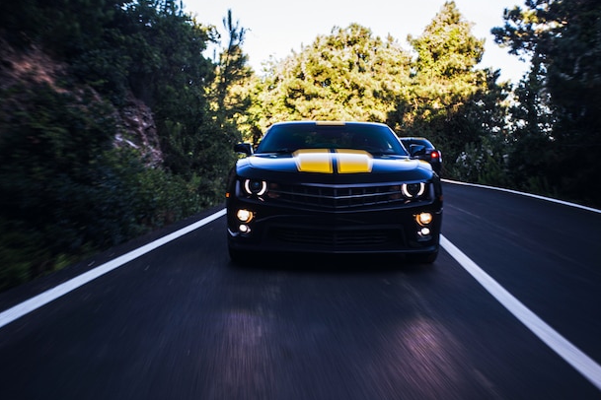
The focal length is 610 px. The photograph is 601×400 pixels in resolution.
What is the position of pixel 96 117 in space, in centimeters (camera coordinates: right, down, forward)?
(-257, -104, 762)

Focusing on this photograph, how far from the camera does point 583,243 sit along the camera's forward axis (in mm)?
7886

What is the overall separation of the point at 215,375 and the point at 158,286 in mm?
2129

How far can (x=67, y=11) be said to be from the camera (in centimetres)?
1030

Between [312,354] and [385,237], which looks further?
[385,237]

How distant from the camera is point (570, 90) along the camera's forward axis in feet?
41.0

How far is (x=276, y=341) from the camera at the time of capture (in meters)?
3.60

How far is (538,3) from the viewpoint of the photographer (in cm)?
2601

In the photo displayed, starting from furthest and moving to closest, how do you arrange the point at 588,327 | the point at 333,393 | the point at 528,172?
the point at 528,172 → the point at 588,327 → the point at 333,393

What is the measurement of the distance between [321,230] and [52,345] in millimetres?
2537

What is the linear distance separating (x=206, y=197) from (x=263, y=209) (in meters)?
8.63

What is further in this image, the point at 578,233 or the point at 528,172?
the point at 528,172

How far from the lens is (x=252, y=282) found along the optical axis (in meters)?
5.19

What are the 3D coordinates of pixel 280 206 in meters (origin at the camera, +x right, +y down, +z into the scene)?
(-0.18, 0.06, 5.43)

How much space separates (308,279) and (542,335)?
2.08m

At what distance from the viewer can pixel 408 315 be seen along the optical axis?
4.22 m

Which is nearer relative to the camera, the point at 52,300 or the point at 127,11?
the point at 52,300

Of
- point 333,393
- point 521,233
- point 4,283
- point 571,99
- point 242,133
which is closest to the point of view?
point 333,393

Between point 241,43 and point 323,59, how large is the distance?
115 feet

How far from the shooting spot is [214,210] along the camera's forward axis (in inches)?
452

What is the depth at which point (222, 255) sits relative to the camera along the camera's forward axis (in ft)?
21.0

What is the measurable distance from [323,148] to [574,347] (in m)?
3.81

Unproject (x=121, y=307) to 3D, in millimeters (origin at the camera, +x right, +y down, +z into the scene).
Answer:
(-1269, 768, 4308)
